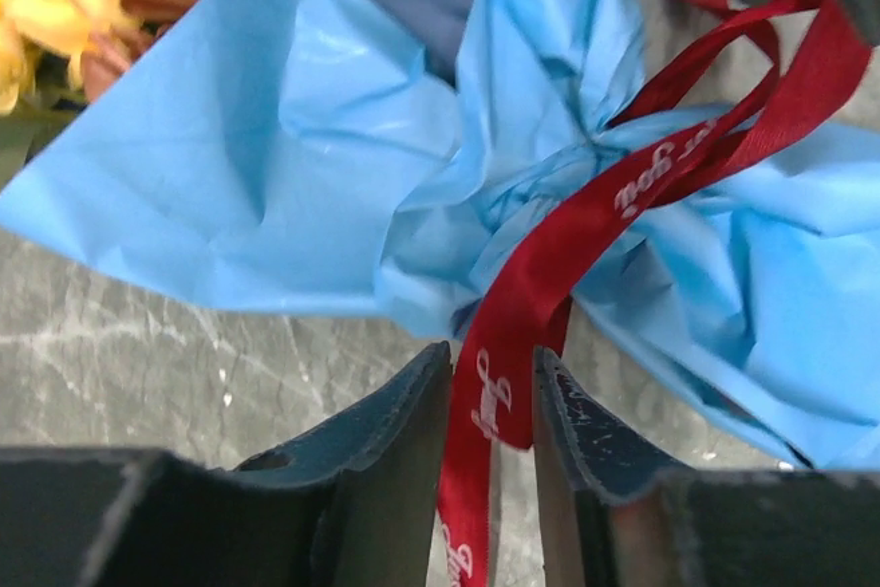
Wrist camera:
How far does the arm still need to advance before the fingertips are even with the ribbon @ 797,98? Tell me briefly.
=> 61 mm forward.
Say whether the blue paper @ 284,178 is less than 60 mm from the pincer tips.
=> no
Would you say the ribbon @ 797,98 is left or right of the gripper? Answer in a sentence.
=> I'm going with right.
